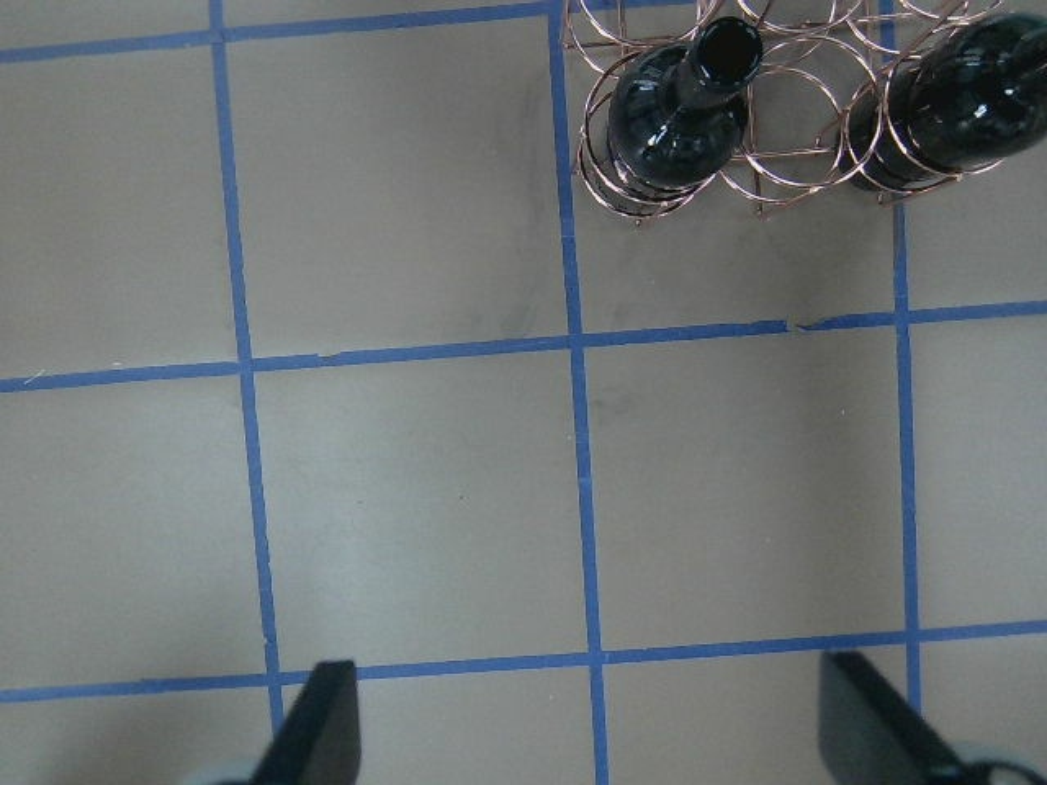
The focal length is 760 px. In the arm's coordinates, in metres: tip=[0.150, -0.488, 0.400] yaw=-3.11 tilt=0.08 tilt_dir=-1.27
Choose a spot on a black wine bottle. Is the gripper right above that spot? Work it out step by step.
Black wine bottle: at (678, 118)
Where the gripper would land: (557, 463)
Offset right in the image ≈ 0.059 m
Offset up in the image ≈ 0.185 m
Image right, in the arm's axes = (cos(yaw), sin(yaw)) = (cos(-3.11), sin(-3.11)) = (-1.000, -0.032)
Image up, in the arm's axes = (-sin(yaw), cos(yaw)) = (0.032, -1.000)
Move = offset right × image right + offset up × image up = 0.059 × (-1.000, -0.032) + 0.185 × (0.032, -1.000) = (-0.053, -0.187) m
New position = tip + move = (0.150, -0.488) + (-0.053, -0.187) = (0.097, -0.675) m
Length of the move = √((-0.053)² + (-0.187)²) = 0.194 m
Lined up (within 0.02 m)? 0.194 ≥ 0.02, so no
